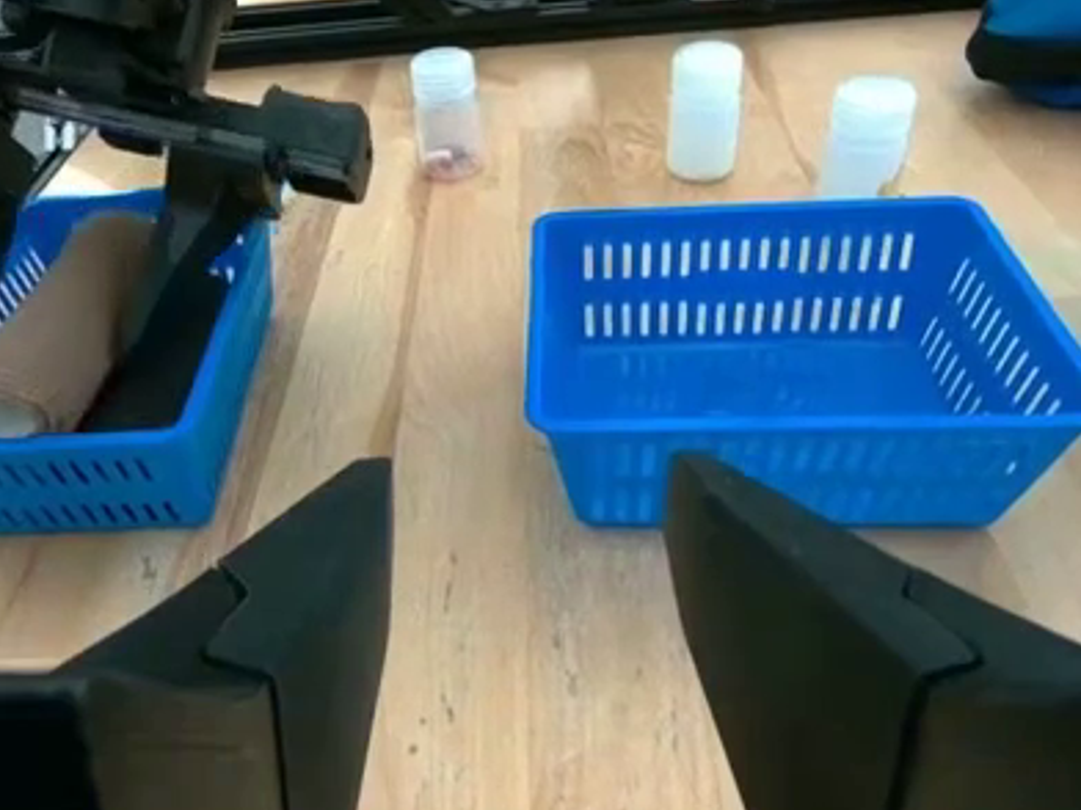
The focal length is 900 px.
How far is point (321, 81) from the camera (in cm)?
59.1
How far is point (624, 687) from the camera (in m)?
0.242
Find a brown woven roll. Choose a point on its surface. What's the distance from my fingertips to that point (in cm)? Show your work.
Where the fingertips would meet: at (523, 492), depth ≈ 10.9 cm
Brown woven roll: at (39, 365), depth ≈ 27.1 cm
Ahead = object depth − fingertip depth = 27.1 − 10.9 = 16.2 cm
Right of the fingertips ≈ -13.0 cm
Down from the fingertips ≈ -1.1 cm
Straight-line distance = √(ahead² + right² + down²) = √(16.2² + (-13.0)² + (-1.1)²) = 20.8 cm
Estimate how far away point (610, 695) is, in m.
0.241
